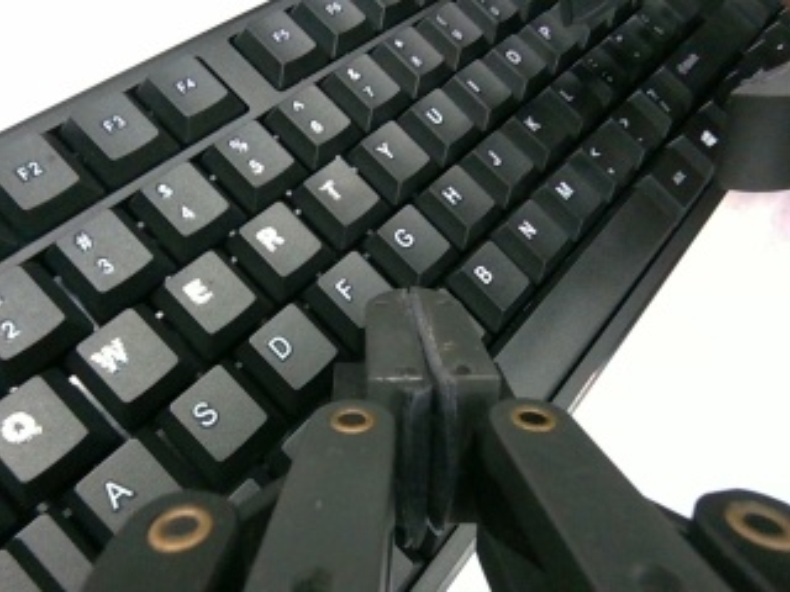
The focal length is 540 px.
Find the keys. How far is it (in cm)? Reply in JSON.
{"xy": [188, 201], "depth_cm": 10.8}
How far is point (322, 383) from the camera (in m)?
0.104
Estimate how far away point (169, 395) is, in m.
0.098
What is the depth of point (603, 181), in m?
0.145
